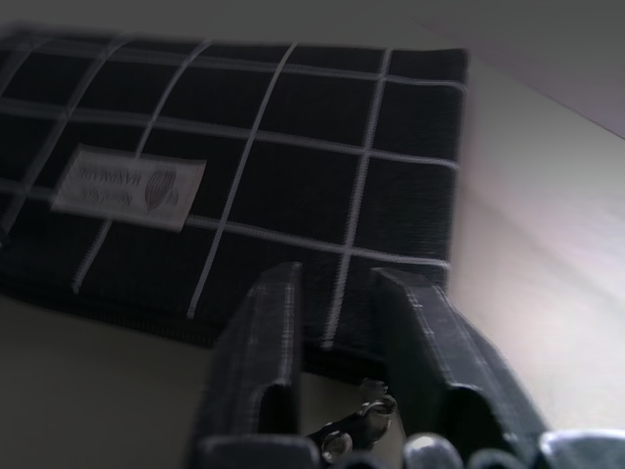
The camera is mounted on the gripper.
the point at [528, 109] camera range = 15 centimetres
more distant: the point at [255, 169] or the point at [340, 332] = the point at [255, 169]
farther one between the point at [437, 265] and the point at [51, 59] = the point at [51, 59]
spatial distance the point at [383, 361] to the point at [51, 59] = 16 centimetres
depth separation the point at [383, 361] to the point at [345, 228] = 2 centimetres
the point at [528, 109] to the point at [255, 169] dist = 11 centimetres
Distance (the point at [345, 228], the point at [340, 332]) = 3 centimetres
